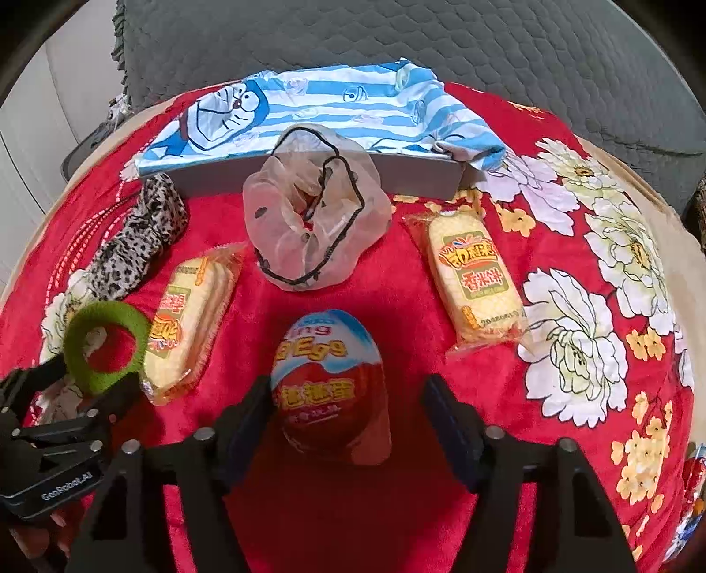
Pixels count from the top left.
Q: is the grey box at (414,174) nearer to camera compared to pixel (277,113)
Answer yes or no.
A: Yes
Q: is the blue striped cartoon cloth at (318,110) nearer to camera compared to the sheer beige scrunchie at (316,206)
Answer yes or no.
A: No
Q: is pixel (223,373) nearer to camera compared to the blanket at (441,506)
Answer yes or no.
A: No
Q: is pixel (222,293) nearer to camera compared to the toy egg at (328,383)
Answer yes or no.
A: No
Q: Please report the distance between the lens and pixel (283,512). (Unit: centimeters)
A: 9.7 cm
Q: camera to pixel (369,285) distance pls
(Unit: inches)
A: 6.1 in
